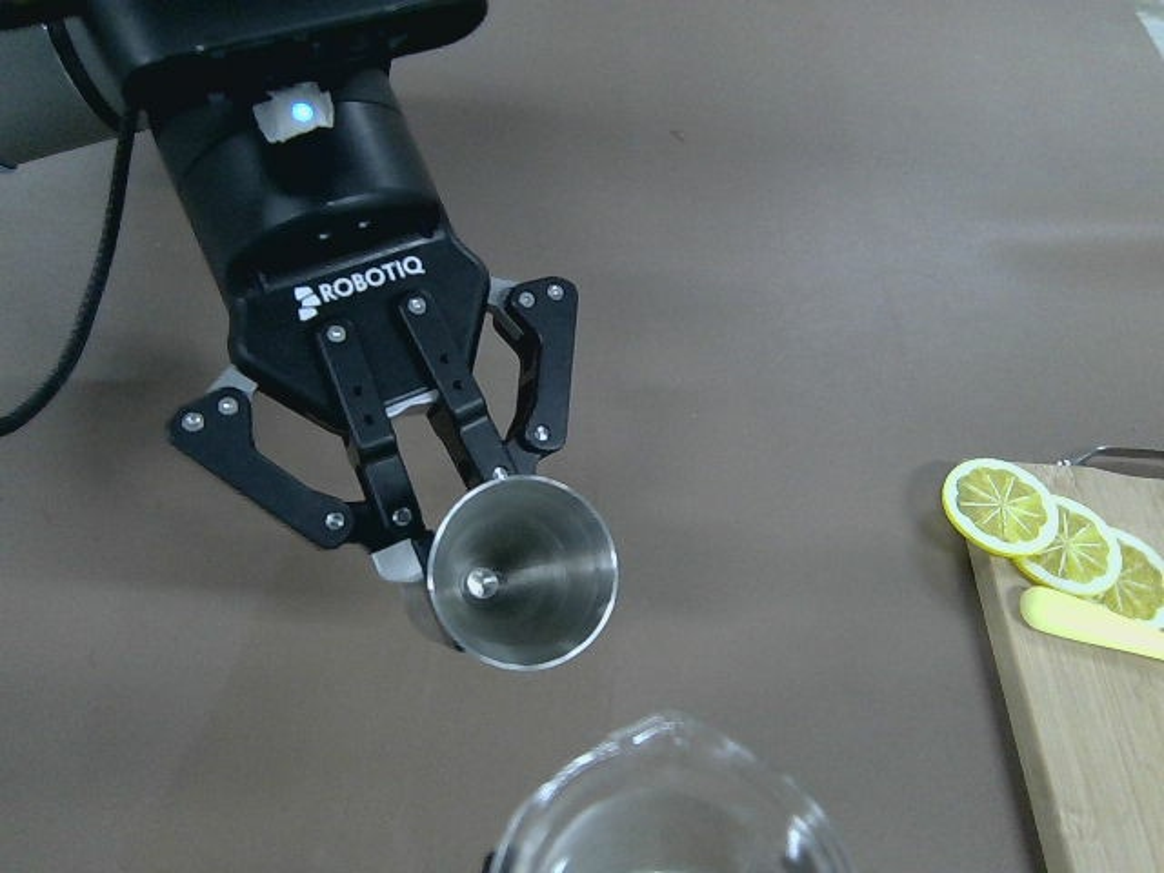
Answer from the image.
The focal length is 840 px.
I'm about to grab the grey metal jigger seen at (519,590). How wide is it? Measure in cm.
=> 4.6
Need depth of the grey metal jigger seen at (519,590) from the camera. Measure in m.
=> 0.225
